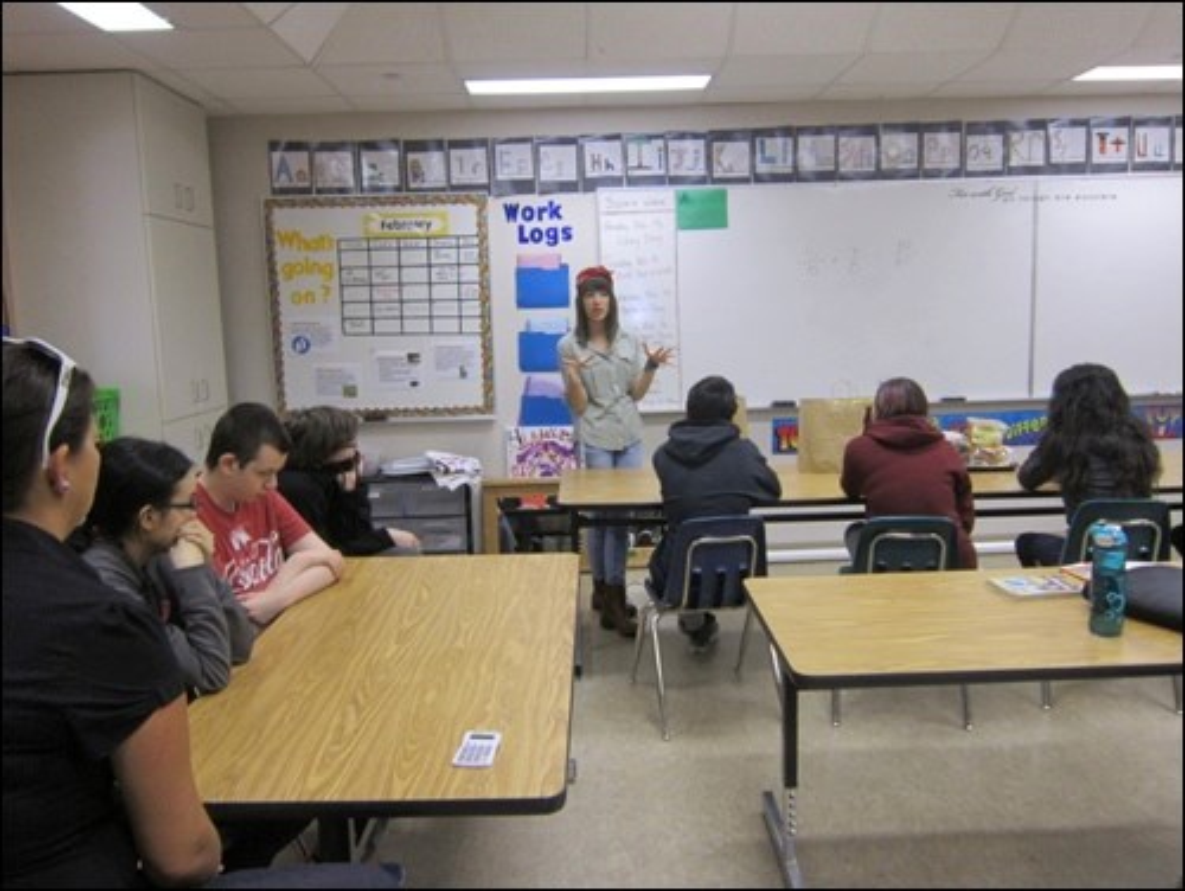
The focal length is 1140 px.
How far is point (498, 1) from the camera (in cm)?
135.6
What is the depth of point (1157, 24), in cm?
136.7
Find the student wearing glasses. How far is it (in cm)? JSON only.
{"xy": [167, 558], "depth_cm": 260.7}
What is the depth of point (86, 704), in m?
1.750
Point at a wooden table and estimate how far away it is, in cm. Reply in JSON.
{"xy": [399, 697], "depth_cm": 246.7}
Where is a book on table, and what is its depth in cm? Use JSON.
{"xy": [1039, 584], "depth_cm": 288.9}
